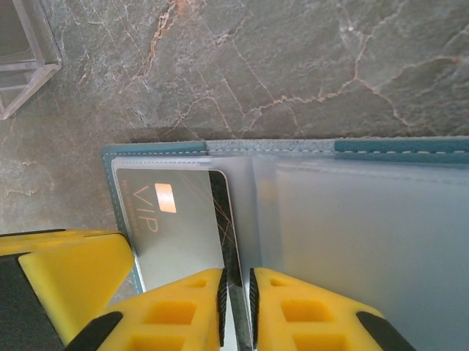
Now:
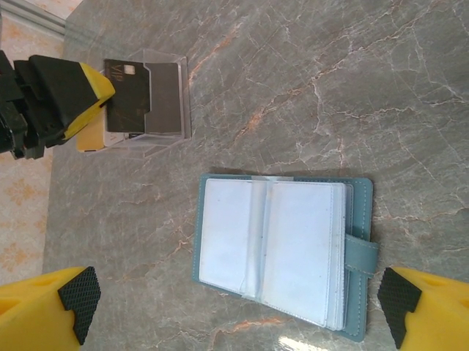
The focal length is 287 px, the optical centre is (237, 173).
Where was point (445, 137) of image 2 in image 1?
out of view
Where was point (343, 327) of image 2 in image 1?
out of view
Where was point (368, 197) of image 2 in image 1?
out of view
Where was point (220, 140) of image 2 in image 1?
[120, 54]
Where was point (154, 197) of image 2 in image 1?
[48, 186]
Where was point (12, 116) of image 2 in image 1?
out of view
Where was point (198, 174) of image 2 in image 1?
[99, 141]
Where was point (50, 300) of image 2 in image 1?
on the gripper
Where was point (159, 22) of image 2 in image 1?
out of view
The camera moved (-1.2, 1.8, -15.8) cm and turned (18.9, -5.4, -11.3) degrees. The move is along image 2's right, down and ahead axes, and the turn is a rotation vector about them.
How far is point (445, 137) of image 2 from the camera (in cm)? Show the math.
In image 1: out of view, so can't triangulate
Depth by eye ≈ 16.5 cm
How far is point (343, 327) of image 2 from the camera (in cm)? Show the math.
In image 1: out of view, so can't triangulate
Depth by eye ≈ 18.3 cm
